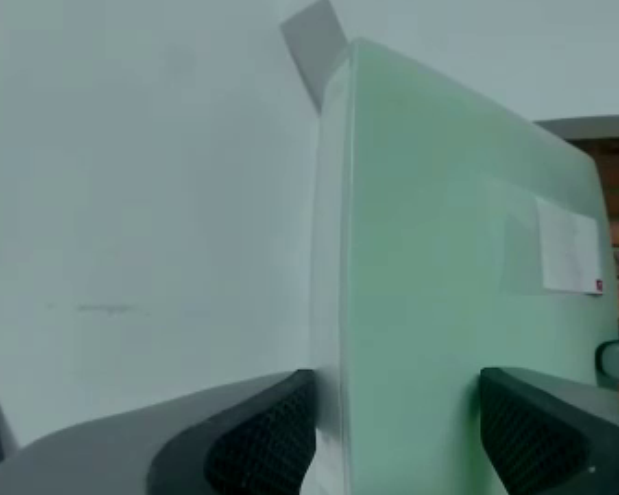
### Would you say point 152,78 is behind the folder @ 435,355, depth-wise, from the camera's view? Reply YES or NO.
YES

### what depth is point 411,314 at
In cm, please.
Looks like 8.6 cm.

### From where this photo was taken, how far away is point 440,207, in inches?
3.7 in from the camera.

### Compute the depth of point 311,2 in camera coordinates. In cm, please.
43.7 cm from the camera.

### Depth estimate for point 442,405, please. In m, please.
Point 442,405 sits about 0.082 m away.

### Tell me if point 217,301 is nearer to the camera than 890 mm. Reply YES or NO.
YES

